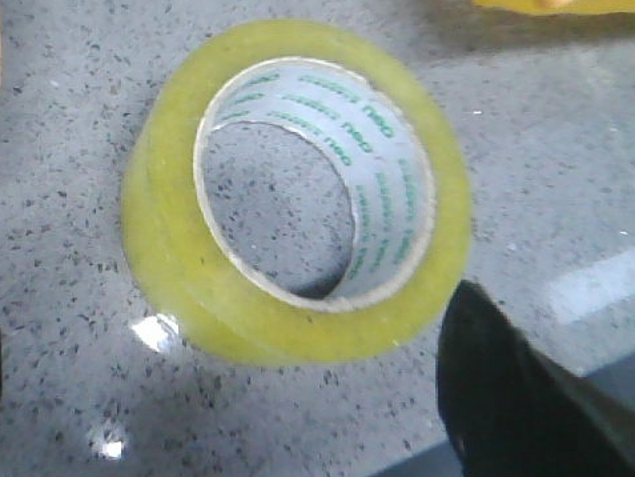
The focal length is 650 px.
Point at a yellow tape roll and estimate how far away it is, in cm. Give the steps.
Location: (304, 77)
Endpoints: (123, 192), (469, 192)
Apparent size = 469 - 123 = 346 px
Actual size: about 11.5 cm
Depth = focal length * actual size / apparent size = 650 * 11.5 / 346 = 21.6 cm
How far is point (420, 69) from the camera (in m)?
0.292
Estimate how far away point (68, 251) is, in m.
0.220
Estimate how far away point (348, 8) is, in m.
0.289
